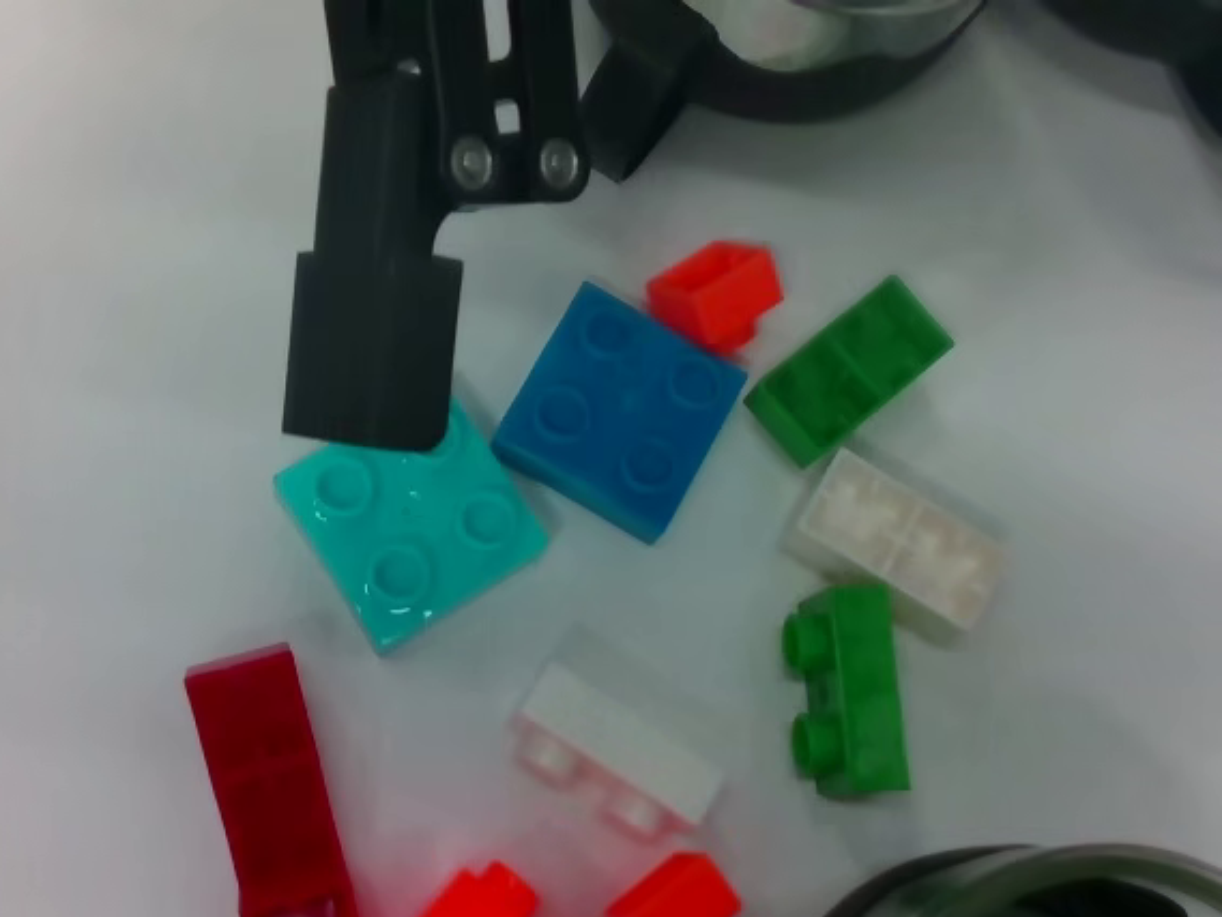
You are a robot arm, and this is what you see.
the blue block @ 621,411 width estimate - 3.1cm
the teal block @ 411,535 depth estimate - 19.9cm
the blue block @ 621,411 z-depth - 20.6cm
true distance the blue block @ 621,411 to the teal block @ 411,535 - 3.9cm
